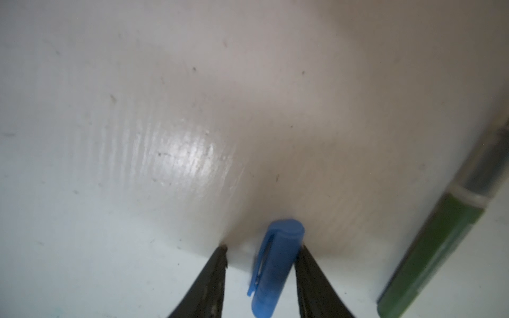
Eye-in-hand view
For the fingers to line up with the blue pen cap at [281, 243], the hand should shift 1.1 cm right.
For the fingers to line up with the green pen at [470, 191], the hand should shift 9.1 cm right.
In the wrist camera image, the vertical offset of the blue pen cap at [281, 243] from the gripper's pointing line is 1.5 cm up.
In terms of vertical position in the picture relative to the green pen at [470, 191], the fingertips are further down.
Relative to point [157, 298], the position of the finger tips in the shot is higher.
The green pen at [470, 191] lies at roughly 7.6 cm from the camera.
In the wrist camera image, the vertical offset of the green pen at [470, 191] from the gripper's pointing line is 4.0 cm up.
